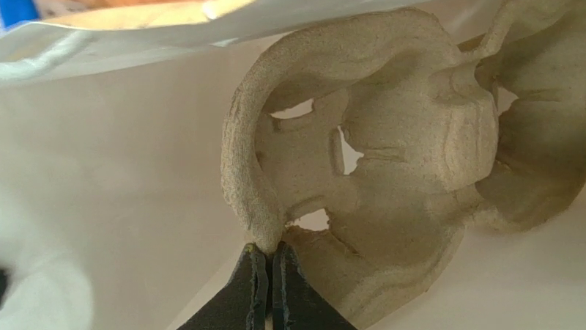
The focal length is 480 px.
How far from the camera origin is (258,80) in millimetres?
115

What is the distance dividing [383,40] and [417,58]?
0.063 feet

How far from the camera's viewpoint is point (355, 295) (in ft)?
0.488

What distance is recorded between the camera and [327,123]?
6.22 inches

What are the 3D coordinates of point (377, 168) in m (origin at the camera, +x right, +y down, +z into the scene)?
(0.029, 0.001, 0.167)

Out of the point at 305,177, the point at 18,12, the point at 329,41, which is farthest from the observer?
the point at 18,12

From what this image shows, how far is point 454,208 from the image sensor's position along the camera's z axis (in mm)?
166

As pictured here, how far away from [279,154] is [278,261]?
3.8 cm

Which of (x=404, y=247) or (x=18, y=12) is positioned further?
(x=18, y=12)

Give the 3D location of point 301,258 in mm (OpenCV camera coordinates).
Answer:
(3, 30, 152)

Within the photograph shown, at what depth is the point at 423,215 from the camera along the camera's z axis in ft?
0.539

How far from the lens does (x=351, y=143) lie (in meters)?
0.168

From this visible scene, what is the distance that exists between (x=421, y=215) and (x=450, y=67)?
0.049m

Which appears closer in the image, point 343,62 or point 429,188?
point 343,62

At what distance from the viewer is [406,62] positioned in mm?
149

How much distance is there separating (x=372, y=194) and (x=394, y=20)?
60 mm

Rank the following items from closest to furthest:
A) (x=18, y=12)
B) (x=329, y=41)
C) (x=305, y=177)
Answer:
1. (x=329, y=41)
2. (x=305, y=177)
3. (x=18, y=12)

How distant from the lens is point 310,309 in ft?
0.299

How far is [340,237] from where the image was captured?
164 mm

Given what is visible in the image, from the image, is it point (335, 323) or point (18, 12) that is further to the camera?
point (18, 12)

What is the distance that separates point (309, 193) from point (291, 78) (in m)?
0.045

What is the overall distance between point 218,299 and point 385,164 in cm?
8.8

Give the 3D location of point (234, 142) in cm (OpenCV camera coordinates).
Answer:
(-1.4, -0.5, 11.7)
